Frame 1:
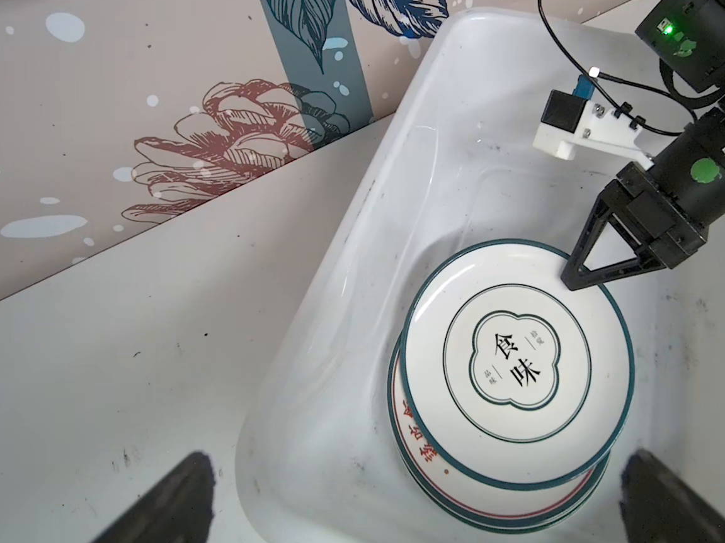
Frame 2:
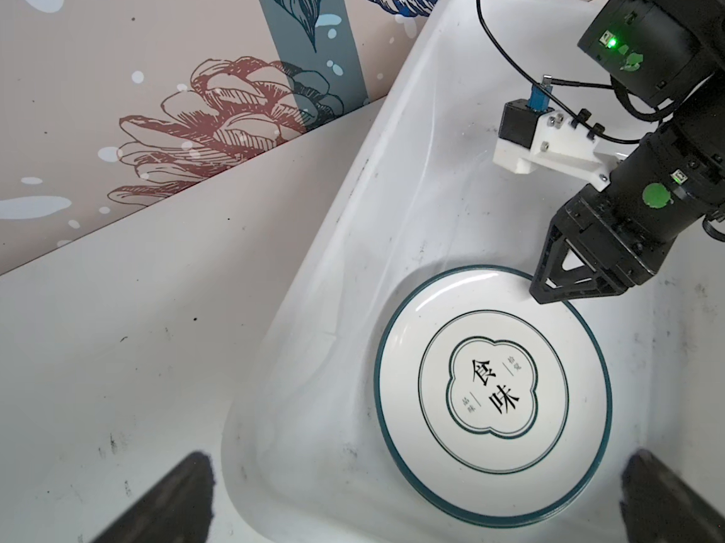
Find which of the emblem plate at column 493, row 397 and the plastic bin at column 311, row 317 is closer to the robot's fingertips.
The plastic bin.
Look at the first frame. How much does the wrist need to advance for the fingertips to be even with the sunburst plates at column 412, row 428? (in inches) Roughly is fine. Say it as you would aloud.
Seven inches.
